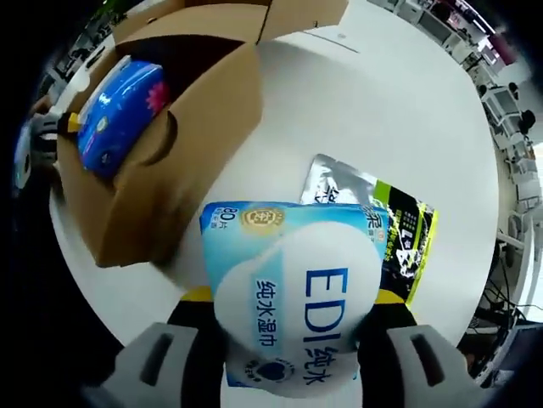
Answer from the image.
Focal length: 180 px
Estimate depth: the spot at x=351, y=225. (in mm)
Maybe 69 mm.

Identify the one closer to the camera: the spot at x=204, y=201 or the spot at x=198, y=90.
Pretty sure it's the spot at x=198, y=90.

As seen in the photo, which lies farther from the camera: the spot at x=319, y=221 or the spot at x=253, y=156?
It would be the spot at x=253, y=156.

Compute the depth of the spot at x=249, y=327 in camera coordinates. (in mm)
66 mm.

